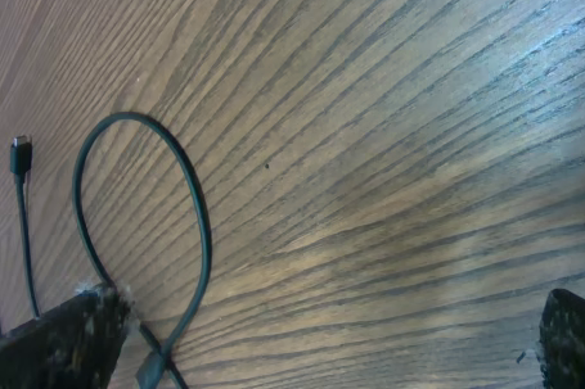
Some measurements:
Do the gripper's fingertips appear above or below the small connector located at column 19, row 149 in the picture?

Below.

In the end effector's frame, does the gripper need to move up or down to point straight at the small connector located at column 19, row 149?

Down.

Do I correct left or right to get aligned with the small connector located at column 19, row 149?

Left.

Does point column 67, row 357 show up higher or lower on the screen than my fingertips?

Lower.

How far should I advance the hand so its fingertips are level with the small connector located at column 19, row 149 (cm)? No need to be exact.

21 cm.

